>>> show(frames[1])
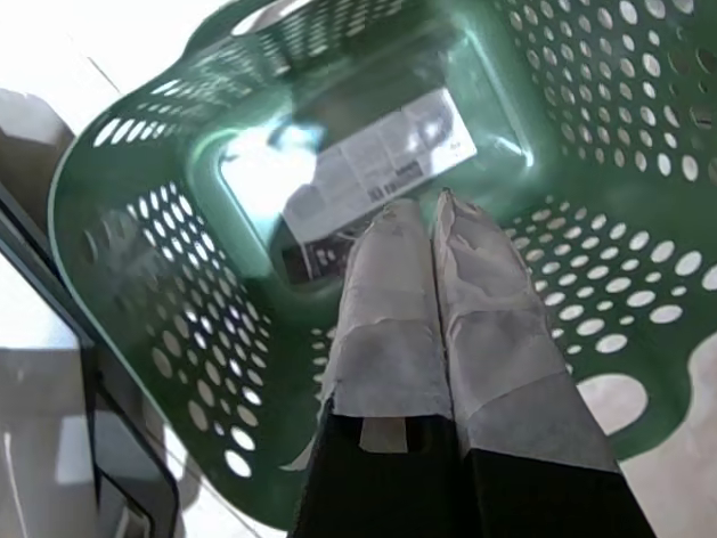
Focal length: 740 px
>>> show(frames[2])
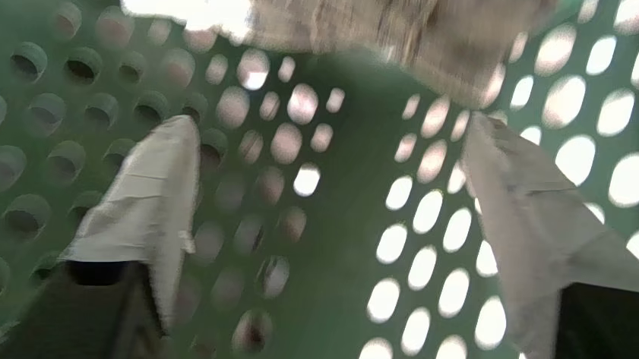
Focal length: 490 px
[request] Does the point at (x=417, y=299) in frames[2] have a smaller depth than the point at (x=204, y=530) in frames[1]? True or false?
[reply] True
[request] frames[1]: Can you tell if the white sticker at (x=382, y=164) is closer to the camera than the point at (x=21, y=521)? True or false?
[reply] False
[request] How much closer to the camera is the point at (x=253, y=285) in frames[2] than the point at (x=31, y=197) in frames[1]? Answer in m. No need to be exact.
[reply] 0.42 m
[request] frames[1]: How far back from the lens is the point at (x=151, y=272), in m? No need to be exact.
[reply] 0.50 m
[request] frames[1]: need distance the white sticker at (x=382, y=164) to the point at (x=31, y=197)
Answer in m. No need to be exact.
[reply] 0.32 m
